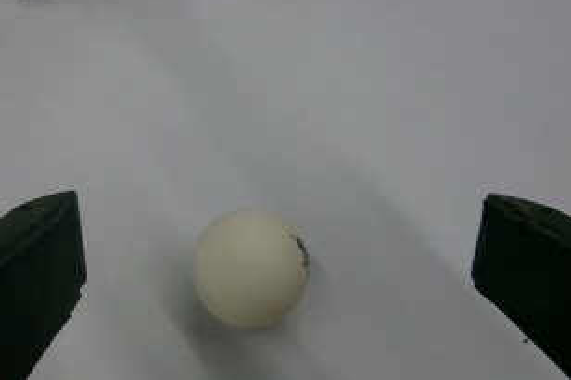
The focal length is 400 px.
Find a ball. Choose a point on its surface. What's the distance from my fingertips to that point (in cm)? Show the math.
Where the fingertips would meet: at (276, 204), depth ≈ 11.2 cm
Ball: at (251, 267), depth ≈ 12.1 cm
Ahead = object depth − fingertip depth = 12.1 − 11.2 = 0.9 cm
Right of the fingertips ≈ -0.7 cm
Down from the fingertips ≈ 2.0 cm
Straight-line distance = √(ahead² + right² + down²) = √(0.9² + (-0.7)² + 2.0²) = 2.3 cm
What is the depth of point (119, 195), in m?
0.17
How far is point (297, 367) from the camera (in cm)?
14.5
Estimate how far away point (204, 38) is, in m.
0.21
